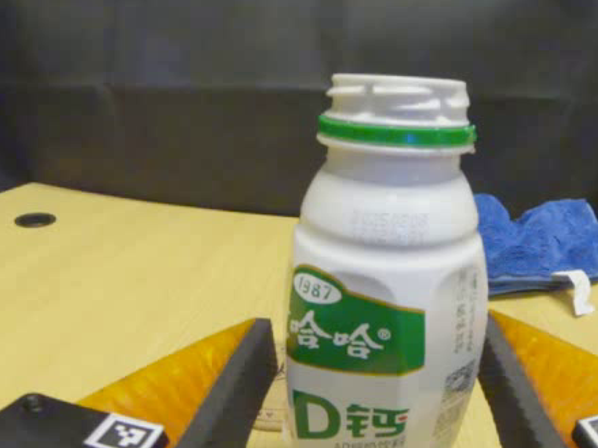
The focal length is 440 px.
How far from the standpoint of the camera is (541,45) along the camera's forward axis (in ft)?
1.48

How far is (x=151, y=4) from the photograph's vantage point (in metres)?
0.51

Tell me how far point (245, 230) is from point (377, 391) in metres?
0.46

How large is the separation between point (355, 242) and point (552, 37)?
54.2 cm

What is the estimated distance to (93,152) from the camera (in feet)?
2.01

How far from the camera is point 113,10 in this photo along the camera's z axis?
1.688 feet

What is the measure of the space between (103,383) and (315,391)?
212 millimetres

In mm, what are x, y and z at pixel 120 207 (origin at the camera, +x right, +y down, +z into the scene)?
(-275, -18, 631)

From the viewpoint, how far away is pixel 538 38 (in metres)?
0.45

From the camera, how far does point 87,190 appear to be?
2.147 feet

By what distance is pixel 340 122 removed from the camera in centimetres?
9.9

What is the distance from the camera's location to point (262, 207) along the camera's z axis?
0.60m

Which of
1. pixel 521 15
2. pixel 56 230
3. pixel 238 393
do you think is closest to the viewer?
pixel 238 393

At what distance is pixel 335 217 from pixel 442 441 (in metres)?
0.10

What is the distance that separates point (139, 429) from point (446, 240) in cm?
9.0

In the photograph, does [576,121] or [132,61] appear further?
[132,61]

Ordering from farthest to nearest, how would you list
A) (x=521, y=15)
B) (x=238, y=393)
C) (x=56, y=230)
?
(x=56, y=230) → (x=521, y=15) → (x=238, y=393)

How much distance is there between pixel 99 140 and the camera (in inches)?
23.64

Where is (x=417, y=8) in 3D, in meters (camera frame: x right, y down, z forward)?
(0.144, -0.300, 0.460)

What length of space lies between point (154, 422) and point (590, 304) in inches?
14.24

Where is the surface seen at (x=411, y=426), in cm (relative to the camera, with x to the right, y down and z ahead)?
(2.9, 7.0, 11.3)
